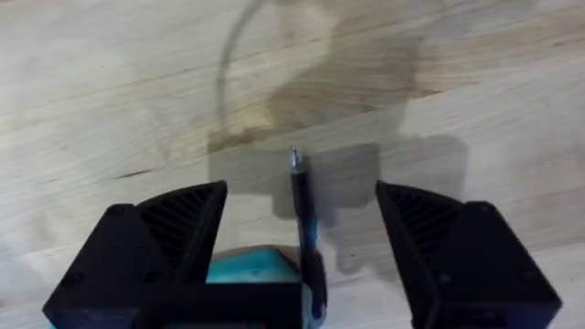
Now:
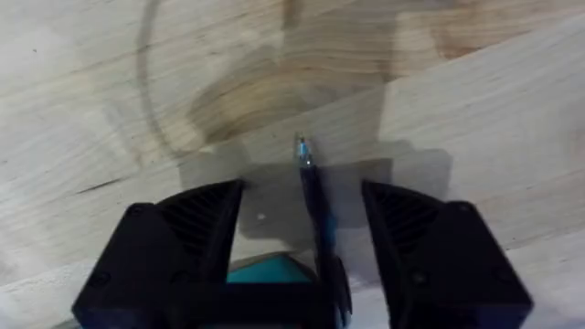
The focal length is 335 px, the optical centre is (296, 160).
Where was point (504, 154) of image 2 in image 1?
[459, 179]
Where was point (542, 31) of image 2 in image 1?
[488, 83]
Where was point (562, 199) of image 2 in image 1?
[510, 222]
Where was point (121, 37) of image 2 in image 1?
[166, 62]
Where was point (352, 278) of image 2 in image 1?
[329, 274]
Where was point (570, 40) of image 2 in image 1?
[511, 92]
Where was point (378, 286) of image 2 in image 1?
[352, 284]
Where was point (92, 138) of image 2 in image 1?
[133, 135]
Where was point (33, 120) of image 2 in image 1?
[91, 117]
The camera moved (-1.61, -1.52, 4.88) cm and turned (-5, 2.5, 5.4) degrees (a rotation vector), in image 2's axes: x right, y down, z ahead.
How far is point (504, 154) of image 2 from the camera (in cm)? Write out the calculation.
In image 1: (459, 179)
Lens distortion: small
Without the rotation = (459, 179) rotated by (5, -2.5, -5.4) degrees = (441, 135)
Shift in x = 441 − 504 = -63 px
Pixels from centre = 441 − 296 = 145 px
Depth = (focal length × move right − pixels from centre × move ahead) / shift = (335 × (-1.61) − 145 × 4.88) / (-63) = (-539.35 − 707.6) / (-63) = -1246.95 / (-63) = 19.8 cm
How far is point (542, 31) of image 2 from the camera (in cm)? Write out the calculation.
In image 1: (488, 83)
Lens distortion: small
Without the rotation = (488, 83) rotated by (5, -2.5, -5.4) degrees = (464, 36)
Shift in x = 464 − 542 = -78 px
Pixels from centre = 464 − 296 = 168 px
Depth = (focal length × move right − pixels from centre × move ahead) / shift = (335 × (-1.61) − 168 × 4.88) / (-78) = (-539.35 − 819.84) / (-78) = -1359.19 / (-78) = 17.4 cm
